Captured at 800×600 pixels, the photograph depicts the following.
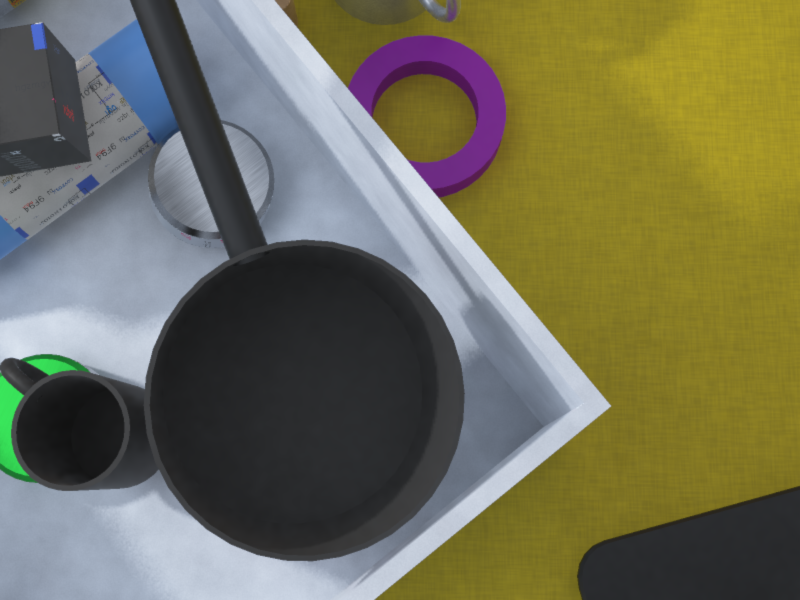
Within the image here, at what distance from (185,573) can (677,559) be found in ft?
1.076

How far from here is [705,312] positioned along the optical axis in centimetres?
75.5

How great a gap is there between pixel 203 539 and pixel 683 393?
0.343 metres

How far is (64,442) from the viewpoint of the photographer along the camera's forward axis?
2.240 feet

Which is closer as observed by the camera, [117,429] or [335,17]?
[117,429]

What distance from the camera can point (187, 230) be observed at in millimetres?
720

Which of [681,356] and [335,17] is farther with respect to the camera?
[335,17]

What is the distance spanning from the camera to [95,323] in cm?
75.1

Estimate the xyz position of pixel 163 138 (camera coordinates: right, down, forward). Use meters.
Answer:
(-0.161, -0.110, 0.730)

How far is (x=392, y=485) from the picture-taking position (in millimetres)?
647

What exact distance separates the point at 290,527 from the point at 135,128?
28.4 centimetres

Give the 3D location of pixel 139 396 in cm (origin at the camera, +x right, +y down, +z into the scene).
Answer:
(-15.8, 5.9, 65.3)

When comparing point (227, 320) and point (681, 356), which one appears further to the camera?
point (681, 356)

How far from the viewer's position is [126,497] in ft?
2.388

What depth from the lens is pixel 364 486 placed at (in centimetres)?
66.2

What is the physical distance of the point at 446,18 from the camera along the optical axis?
2.453 ft

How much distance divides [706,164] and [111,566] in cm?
50.2
